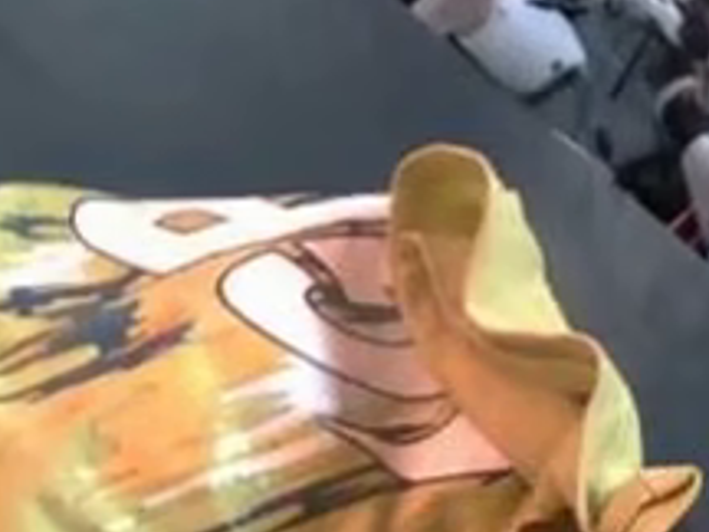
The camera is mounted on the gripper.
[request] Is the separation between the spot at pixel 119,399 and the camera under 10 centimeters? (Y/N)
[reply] N.
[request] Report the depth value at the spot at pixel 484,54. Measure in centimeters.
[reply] About 299.0 centimeters.
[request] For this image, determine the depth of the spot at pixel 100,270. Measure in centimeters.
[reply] About 32.1 centimeters.
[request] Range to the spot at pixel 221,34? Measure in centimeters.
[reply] About 46.1 centimeters.
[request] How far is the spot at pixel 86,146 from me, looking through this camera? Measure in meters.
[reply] About 0.361 meters.
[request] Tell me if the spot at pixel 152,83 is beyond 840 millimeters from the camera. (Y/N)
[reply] N.
